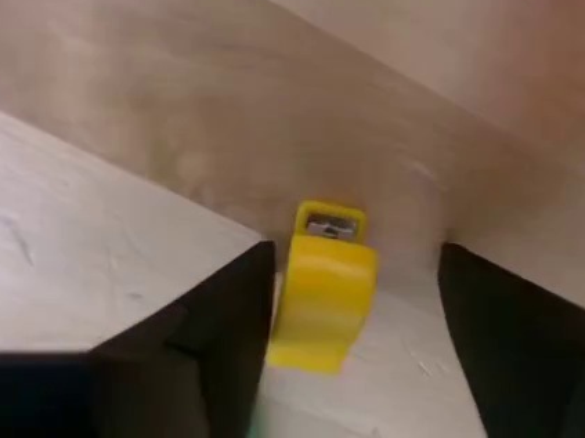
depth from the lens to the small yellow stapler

3.5 in.

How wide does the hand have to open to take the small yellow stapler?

0.7 in.

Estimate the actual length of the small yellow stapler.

1.4 in.

